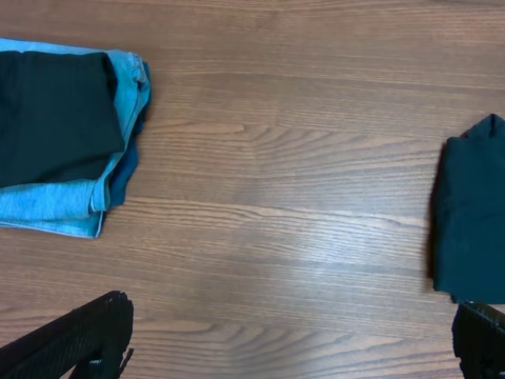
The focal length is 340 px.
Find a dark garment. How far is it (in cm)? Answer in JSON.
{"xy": [40, 135], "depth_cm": 39.5}
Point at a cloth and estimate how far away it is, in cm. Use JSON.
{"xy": [24, 205], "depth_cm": 42.1}
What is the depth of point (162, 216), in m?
0.486
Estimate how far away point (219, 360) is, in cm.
44.3
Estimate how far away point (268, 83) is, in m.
0.536
